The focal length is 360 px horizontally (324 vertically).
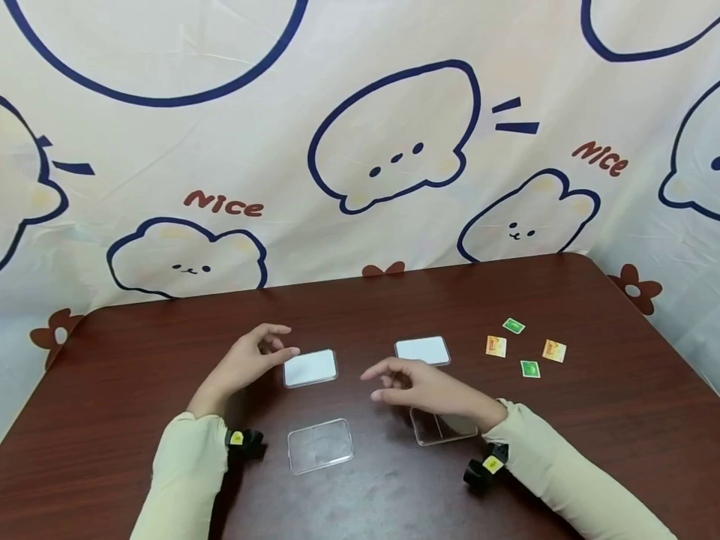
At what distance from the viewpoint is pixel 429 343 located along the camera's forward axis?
22.59 inches

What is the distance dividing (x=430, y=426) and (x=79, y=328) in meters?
0.62

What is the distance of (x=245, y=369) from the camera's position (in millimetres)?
458

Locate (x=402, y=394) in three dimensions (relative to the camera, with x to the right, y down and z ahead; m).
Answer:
(0.048, 0.158, 0.406)

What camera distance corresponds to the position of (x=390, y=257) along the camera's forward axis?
2.268 ft

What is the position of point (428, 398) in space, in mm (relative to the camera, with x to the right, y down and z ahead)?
(77, 160, 398)

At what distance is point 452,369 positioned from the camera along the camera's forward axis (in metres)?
0.55

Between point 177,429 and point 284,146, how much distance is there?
38.7 cm

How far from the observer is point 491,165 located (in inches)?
22.48

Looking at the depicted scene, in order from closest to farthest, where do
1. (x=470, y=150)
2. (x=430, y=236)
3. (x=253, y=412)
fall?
(x=253, y=412) → (x=470, y=150) → (x=430, y=236)

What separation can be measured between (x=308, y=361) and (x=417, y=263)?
294 mm

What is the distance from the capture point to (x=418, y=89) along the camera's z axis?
46.0 centimetres

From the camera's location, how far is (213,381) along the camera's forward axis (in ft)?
1.44

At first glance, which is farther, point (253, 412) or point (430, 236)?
point (430, 236)

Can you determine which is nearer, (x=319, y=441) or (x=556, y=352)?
(x=319, y=441)

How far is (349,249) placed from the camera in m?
0.67

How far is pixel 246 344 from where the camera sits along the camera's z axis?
1.591 ft

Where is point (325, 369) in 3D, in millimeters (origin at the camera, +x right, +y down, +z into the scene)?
(-53, 171, 557)

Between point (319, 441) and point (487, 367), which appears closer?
point (319, 441)

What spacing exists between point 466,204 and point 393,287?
22.3 centimetres

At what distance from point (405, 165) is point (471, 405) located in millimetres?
394

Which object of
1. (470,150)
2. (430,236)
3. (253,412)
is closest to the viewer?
(253,412)

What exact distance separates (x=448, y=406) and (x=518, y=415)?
74 mm
